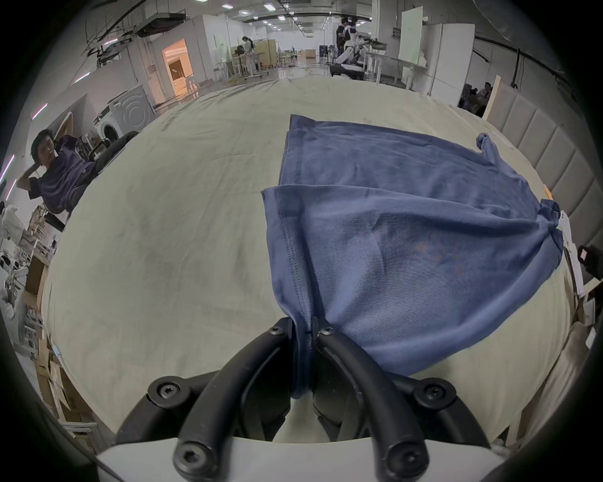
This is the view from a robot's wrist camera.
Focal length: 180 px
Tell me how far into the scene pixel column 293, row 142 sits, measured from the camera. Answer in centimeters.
22.0 centimeters
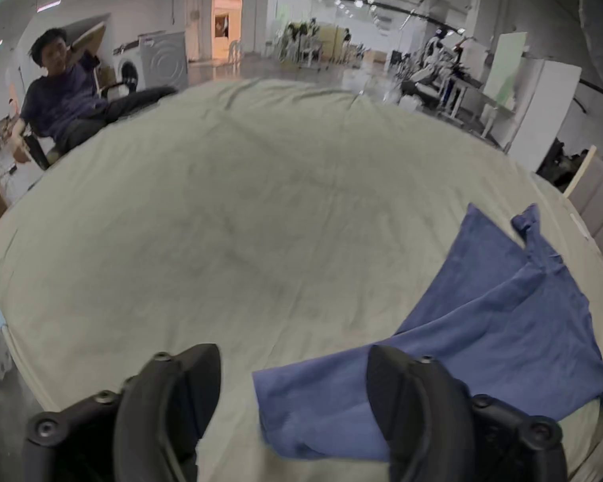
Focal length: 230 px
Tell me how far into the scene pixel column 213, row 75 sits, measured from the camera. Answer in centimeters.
343.0 centimeters
